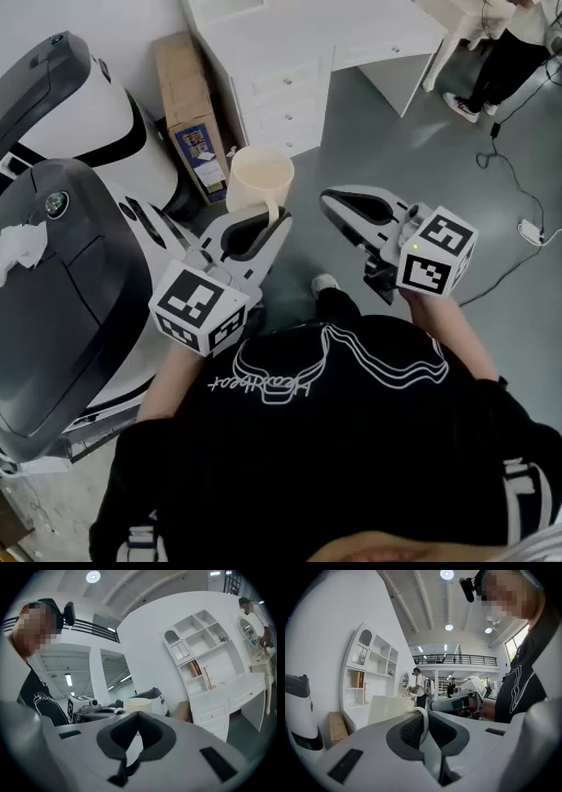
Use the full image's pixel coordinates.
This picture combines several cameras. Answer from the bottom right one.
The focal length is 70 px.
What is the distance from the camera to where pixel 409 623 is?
4.17m

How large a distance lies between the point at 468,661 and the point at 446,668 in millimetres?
1928

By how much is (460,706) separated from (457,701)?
0.61 inches

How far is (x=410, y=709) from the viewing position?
104 millimetres

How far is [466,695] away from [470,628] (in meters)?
7.13

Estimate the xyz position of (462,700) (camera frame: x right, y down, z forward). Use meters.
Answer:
(0.097, 0.049, 0.149)

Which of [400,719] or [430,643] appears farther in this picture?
[430,643]

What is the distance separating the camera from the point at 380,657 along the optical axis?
1.05 meters

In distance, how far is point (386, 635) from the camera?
1272 millimetres

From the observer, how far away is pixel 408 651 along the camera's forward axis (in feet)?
8.05

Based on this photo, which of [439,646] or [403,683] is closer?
[403,683]

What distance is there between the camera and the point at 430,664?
5.14 metres

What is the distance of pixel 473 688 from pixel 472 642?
6.98 m

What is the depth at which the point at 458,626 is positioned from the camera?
4.20 m

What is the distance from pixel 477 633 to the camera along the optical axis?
13.971 feet

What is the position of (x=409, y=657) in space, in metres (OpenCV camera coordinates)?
(-0.600, -0.949, 2.610)

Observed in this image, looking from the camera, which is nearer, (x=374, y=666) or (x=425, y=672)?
(x=374, y=666)
